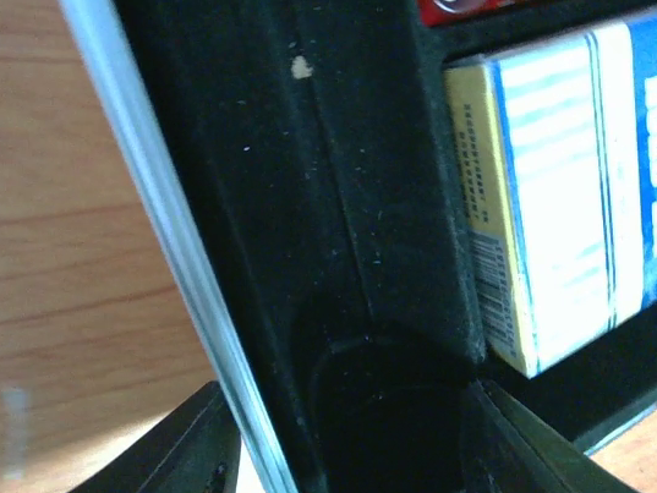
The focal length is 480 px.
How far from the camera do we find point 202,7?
0.251 ft

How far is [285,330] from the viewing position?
0.303ft

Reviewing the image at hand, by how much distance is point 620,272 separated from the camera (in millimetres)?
99

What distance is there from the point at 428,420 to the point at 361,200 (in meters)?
0.049

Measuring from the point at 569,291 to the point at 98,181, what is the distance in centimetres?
9.3

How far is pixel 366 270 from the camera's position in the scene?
3.76 inches

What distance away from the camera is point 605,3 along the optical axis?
89 millimetres

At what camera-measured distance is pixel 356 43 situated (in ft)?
0.267

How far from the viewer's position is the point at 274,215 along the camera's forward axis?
0.086 metres

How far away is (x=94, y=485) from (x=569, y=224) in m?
0.087

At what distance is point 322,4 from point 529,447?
75mm

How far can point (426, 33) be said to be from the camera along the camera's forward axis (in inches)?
3.16

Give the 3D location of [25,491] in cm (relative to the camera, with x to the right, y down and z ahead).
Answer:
(-5.9, 4.7, 9.5)

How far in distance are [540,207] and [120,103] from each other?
72mm

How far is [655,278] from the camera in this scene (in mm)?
104

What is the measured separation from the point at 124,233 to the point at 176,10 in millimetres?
41

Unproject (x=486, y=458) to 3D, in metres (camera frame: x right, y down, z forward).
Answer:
(0.026, 0.035, 0.079)

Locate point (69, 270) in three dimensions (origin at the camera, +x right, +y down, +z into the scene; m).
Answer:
(-0.047, 0.004, 0.089)
